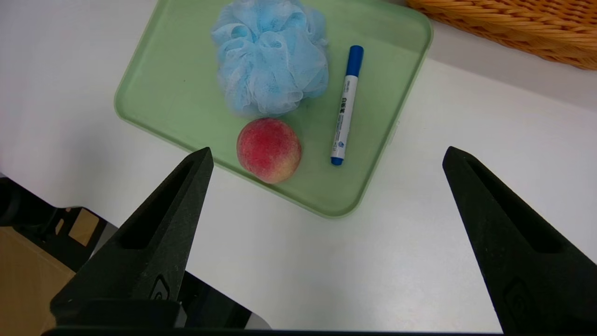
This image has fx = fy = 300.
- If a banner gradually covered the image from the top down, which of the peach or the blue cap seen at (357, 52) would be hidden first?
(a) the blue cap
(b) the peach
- a
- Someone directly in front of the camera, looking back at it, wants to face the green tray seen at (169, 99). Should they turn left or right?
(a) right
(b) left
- a
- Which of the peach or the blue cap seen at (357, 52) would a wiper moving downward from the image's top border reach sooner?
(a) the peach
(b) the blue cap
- b
